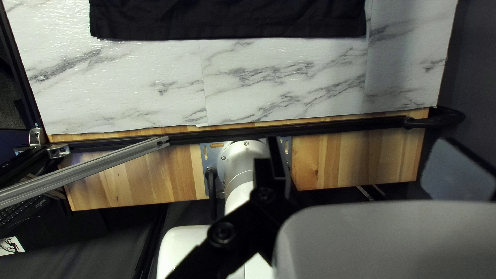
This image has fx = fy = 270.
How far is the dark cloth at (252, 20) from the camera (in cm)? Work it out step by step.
True span ~ 47.1 cm
Opposite edges: (90, 20), (365, 20)
Span in pixels = 365 - 90 = 275 px
Depth = focal length * true span / span in pixels = 270 * 47.1 / 275 = 46.2 cm
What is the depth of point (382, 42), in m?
0.499
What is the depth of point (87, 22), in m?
0.456
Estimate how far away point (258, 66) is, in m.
0.501
